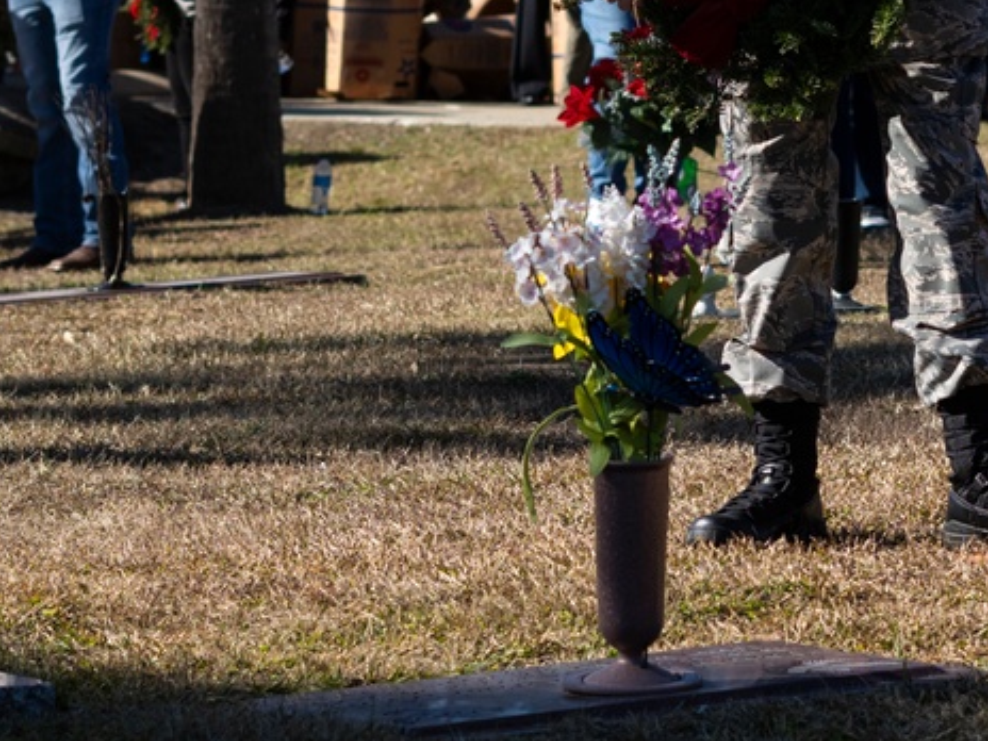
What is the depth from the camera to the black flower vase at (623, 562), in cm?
433.6
